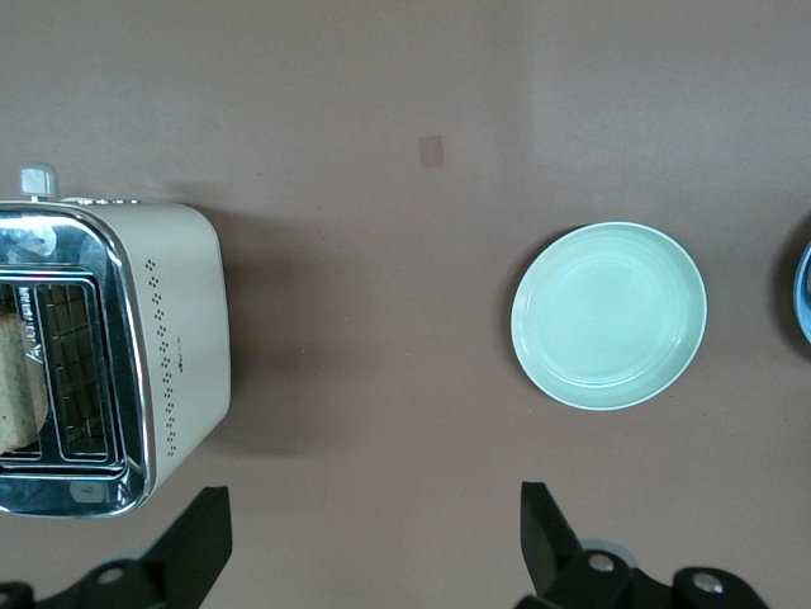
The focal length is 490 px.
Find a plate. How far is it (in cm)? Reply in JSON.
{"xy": [610, 307], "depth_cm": 51.2}
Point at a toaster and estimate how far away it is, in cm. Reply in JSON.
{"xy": [117, 362], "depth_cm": 35.8}
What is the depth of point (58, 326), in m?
0.371
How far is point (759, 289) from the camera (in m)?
0.510
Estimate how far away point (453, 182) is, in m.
0.497
